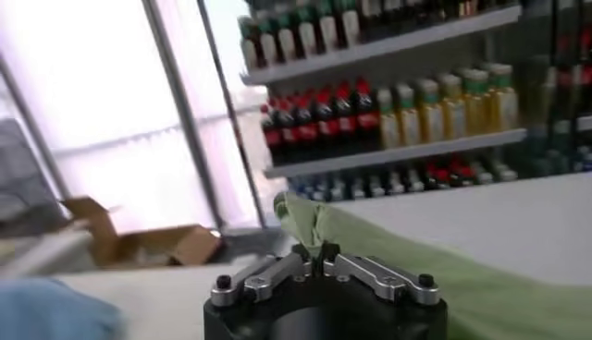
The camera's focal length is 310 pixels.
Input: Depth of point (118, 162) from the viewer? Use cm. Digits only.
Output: 217.2
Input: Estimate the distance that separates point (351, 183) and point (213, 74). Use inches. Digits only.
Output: 43.0
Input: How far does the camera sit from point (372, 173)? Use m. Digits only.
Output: 1.312
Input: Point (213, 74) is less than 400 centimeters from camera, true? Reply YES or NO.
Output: YES
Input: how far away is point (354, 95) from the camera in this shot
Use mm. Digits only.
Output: 1067
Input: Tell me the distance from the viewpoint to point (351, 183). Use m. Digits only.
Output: 1.264
